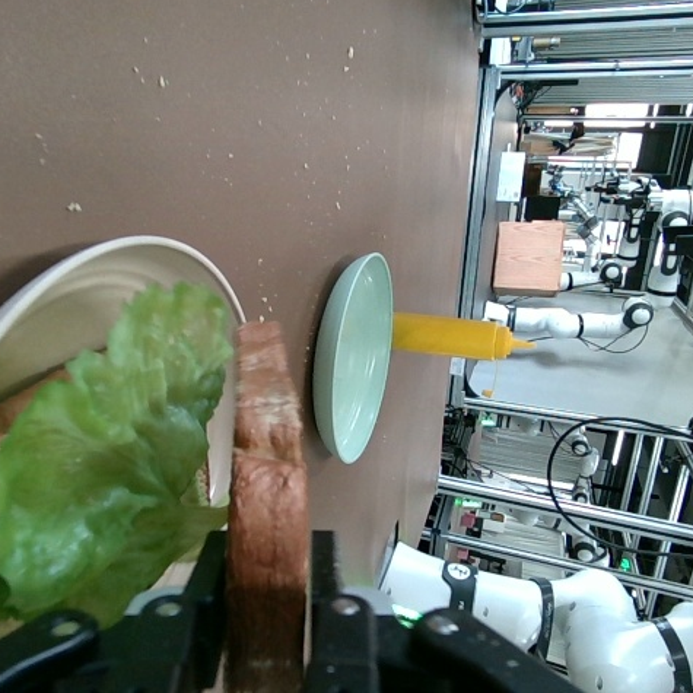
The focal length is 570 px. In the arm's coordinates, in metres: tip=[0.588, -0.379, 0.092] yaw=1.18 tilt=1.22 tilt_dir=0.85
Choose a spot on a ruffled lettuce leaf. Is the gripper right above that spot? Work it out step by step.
Ruffled lettuce leaf: at (97, 509)
Where the gripper would land: (10, 490)
Offset right in the image ≈ -0.018 m (measured parallel to the ground, though from here the point appears right of the landing spot)
Offset up in the image ≈ 0.021 m (measured parallel to the ground, though from here the point appears below the landing spot)
Image right, in the arm's axes = (cos(yaw), sin(yaw)) = (cos(1.18), sin(1.18)) = (0.381, 0.925)
Image up, in the arm's axes = (-sin(yaw), cos(yaw)) = (-0.925, 0.381)
Move = offset right × image right + offset up × image up = -0.018 × (0.381, 0.925) + 0.021 × (-0.925, 0.381) = (-0.026, -0.009) m
Goal = tip + move = (0.588, -0.379) + (-0.026, -0.009) = (0.562, -0.388) m
Distance to move = √((-0.026)² + (-0.009)²) = 0.028 m
Lined up (within 0.02 m)? 0.028 ≥ 0.02, so no
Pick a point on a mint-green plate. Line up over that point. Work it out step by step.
Mint-green plate: at (353, 342)
Where the gripper would land: (10, 490)
Offset right in the image ≈ 0.389 m
Offset up in the image ≈ -0.091 m (measured parallel to the ground, though from here the point appears above the landing spot)
Image right, in the arm's axes = (cos(yaw), sin(yaw)) = (cos(1.18), sin(1.18)) = (0.381, 0.925)
Image up, in the arm's axes = (-sin(yaw), cos(yaw)) = (-0.925, 0.381)
Move = offset right × image right + offset up × image up = 0.389 × (0.381, 0.925) + (-0.091) × (-0.925, 0.381) = (0.232, 0.325) m
Goal = tip + move = (0.588, -0.379) + (0.232, 0.325) = (0.820, -0.054) m
Distance to move = √(0.232² + 0.325²) = 0.399 m
Lined up to begin with (within 0.02 m)? 0.399 ≥ 0.02, so no
